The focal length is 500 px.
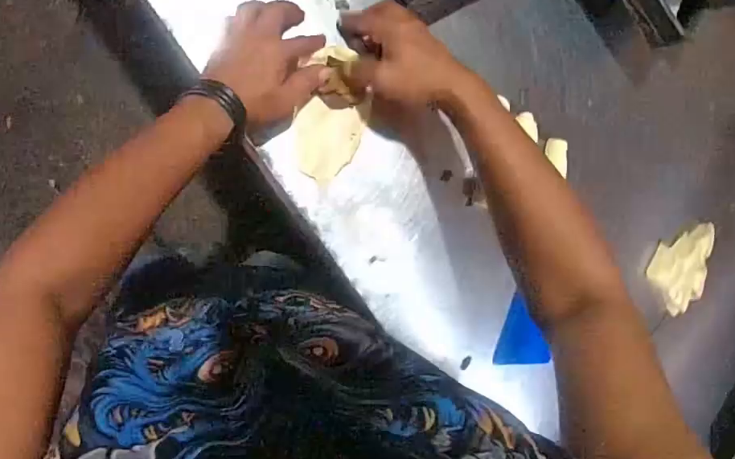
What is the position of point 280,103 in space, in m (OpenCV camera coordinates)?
(-0.074, -0.110, 0.415)

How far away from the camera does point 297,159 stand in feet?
1.56

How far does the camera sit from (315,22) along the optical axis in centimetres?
46.4

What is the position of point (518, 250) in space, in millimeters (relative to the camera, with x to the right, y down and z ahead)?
(119, 18, 375)

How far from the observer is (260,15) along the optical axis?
0.41 metres

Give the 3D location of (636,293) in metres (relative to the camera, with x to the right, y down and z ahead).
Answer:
(0.388, 0.098, 0.629)

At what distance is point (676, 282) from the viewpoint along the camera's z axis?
2.082 feet

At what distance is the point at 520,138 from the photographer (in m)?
0.38

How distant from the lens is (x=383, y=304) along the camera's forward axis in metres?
0.52

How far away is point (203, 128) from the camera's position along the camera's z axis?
1.119ft

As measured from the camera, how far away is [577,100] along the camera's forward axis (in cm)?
58.4

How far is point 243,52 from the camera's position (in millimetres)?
393
